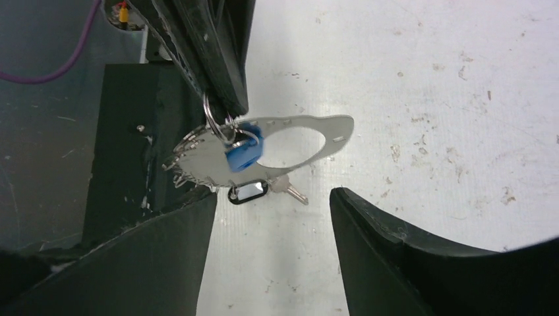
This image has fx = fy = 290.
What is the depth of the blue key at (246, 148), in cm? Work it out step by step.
True span ~ 2.5 cm
Opposite edges: (234, 172), (257, 127)
Apparent span = sqrt((257 - 234)**2 + (172 - 127)**2) = 51 px
Depth = focal length * true span / apparent span = 290 * 2.5 / 51 = 14.2 cm
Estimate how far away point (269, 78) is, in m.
0.361
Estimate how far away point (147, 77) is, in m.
0.364
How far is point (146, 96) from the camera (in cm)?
35.9
